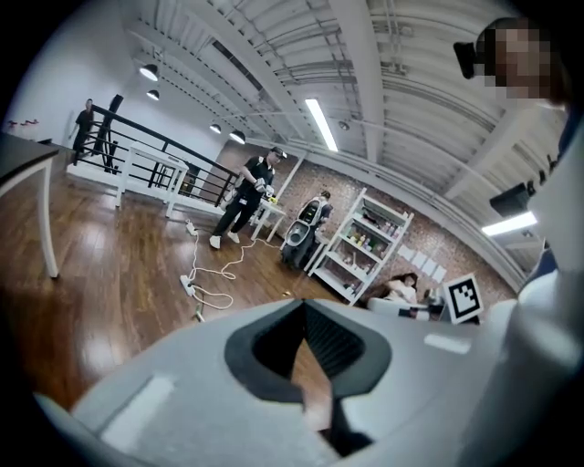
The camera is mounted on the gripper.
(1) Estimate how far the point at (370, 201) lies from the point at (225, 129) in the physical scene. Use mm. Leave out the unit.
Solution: 5924
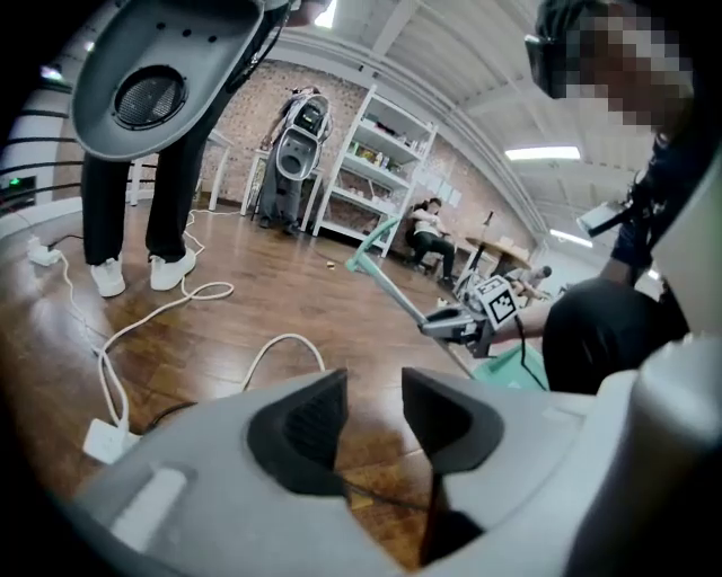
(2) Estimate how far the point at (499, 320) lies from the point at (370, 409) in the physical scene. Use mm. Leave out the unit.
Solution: 315
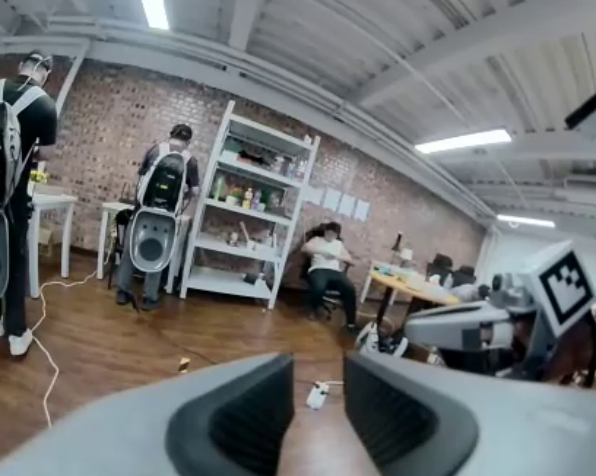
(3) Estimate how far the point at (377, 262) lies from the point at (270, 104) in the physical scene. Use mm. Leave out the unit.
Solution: 2766
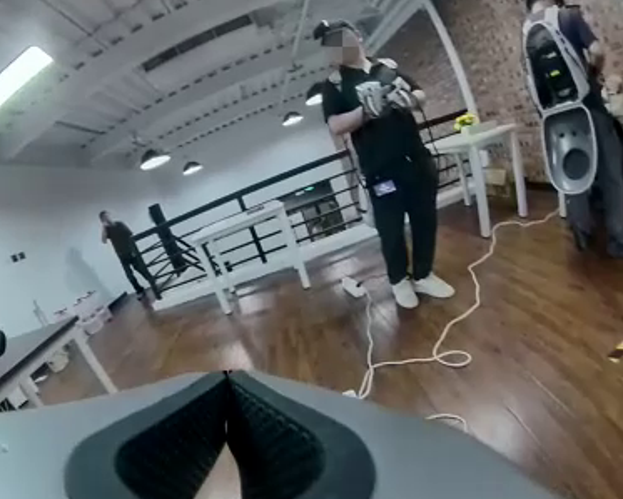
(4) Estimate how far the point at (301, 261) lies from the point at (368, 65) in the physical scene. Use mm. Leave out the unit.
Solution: 1413
